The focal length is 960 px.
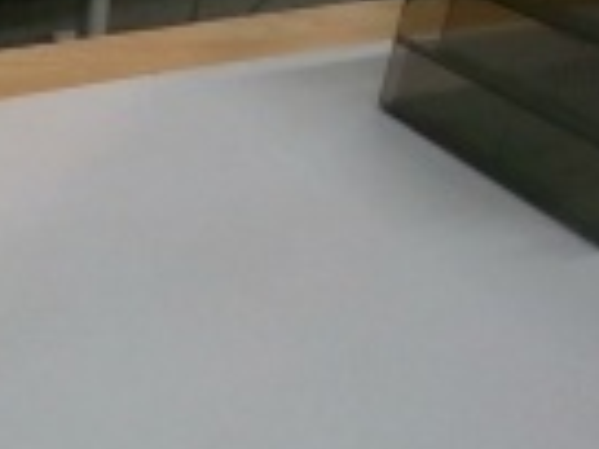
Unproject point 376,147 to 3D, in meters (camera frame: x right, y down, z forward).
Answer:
(0.031, -0.033, 0.442)

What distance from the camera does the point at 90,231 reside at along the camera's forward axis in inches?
13.51

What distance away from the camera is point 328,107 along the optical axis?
470 millimetres

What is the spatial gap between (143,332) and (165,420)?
0.131ft

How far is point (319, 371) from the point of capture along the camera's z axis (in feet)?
0.986

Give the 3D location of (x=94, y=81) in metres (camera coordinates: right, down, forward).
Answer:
(-0.104, -0.073, 0.485)

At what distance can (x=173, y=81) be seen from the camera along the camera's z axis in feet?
1.537

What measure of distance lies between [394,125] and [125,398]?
234 mm

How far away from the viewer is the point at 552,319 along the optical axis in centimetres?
35.2

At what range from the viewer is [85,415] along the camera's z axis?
262 mm

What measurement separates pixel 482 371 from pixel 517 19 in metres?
0.159

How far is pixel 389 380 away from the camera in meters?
0.303

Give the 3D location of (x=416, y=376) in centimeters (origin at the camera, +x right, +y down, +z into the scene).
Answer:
(3.4, 4.7, 30.9)

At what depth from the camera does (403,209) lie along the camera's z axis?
0.399 m

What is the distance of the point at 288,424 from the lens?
277mm
